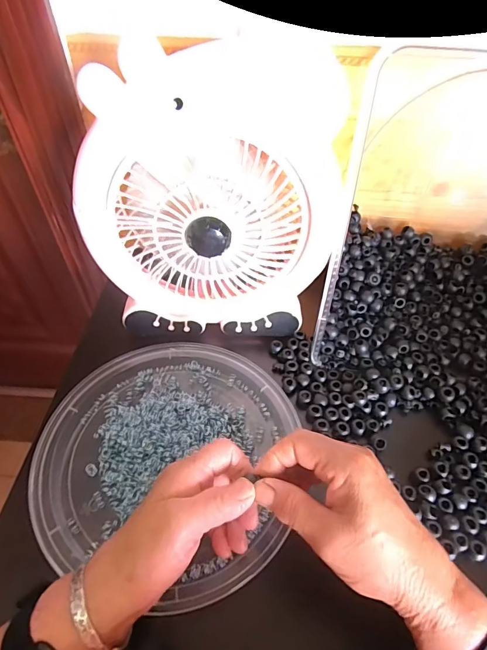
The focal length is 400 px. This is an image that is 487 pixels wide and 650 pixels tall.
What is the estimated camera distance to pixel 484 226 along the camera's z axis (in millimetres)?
495

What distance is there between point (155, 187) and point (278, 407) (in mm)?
243

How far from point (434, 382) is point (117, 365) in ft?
1.09

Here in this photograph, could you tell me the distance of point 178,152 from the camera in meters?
0.37

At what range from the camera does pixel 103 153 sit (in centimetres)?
33.6

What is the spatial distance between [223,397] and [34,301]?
29.82 inches

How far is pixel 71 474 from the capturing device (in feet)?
1.19

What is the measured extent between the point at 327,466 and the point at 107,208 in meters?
0.29

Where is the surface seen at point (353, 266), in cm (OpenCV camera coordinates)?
(12.7, -6.7, 46.2)

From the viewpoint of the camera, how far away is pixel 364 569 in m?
0.23

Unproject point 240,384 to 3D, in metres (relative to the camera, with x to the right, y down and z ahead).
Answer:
(-0.003, 0.063, 0.424)

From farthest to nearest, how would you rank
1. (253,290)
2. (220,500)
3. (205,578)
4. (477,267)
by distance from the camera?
(477,267) → (253,290) → (205,578) → (220,500)

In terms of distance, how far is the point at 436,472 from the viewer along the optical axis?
0.36 m

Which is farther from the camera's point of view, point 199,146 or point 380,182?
point 380,182

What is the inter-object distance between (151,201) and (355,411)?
0.29 m

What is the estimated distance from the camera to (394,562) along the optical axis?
0.23 meters

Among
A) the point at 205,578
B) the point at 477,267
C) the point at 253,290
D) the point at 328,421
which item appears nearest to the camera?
the point at 205,578

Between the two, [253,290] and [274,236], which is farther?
[253,290]

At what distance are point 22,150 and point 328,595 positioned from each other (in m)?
0.55

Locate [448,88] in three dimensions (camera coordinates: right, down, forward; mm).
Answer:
(198, -229, 389)

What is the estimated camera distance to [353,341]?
0.43 metres

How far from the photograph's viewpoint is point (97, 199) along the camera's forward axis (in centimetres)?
36.2

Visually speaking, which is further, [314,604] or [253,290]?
[253,290]
